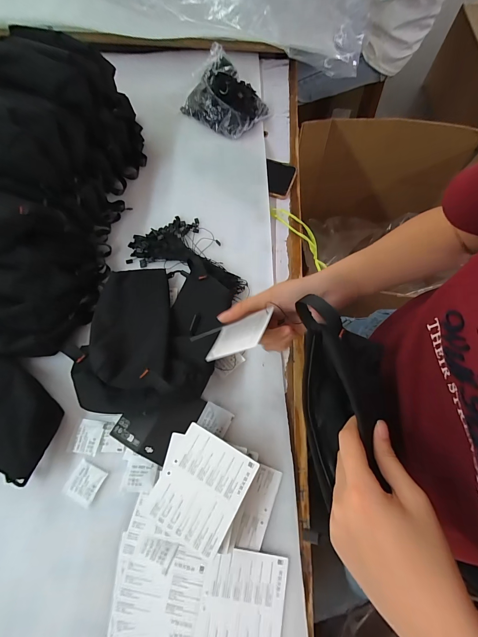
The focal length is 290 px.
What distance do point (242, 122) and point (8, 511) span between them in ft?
2.255

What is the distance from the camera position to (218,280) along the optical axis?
44.2 cm

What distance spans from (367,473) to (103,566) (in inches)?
13.38

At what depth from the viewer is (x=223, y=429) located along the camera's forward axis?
1.297 ft

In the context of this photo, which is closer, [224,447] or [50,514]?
[224,447]

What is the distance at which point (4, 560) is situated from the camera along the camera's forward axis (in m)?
0.382

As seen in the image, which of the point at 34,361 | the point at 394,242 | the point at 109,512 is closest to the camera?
the point at 394,242

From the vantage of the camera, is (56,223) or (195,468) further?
(56,223)

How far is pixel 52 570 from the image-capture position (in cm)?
37.8

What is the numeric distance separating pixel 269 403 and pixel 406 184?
3.273ft

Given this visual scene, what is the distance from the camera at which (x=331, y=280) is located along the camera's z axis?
31.2 cm

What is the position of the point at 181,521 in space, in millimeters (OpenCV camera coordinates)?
(-56, 210, 329)

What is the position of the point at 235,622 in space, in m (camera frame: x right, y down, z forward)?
(0.001, 0.321, 0.337)

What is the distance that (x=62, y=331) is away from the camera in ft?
1.424

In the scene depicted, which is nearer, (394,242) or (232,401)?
(394,242)

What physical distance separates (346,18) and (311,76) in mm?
182

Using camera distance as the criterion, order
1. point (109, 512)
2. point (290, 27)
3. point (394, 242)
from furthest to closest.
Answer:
point (290, 27) → point (109, 512) → point (394, 242)

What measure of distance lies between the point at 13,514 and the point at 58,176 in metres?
0.435

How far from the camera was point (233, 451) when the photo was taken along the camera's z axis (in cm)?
34.1

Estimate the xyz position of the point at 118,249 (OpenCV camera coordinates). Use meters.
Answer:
(-0.197, -0.121, 0.499)

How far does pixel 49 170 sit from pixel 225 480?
1.512 ft

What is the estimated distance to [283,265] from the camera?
0.470 meters

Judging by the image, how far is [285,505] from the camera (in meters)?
0.363
